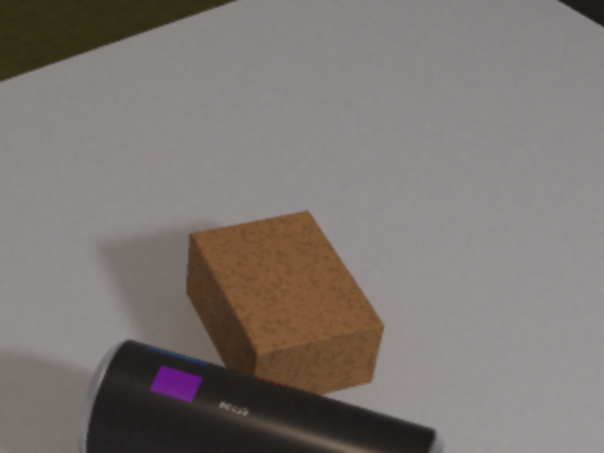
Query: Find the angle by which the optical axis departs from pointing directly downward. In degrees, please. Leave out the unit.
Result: 51
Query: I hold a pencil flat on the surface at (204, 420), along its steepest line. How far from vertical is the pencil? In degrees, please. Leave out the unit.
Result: 59
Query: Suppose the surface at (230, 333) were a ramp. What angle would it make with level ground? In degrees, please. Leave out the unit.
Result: 90
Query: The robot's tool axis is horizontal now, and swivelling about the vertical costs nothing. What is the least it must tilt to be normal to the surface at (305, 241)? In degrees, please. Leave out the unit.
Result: 90
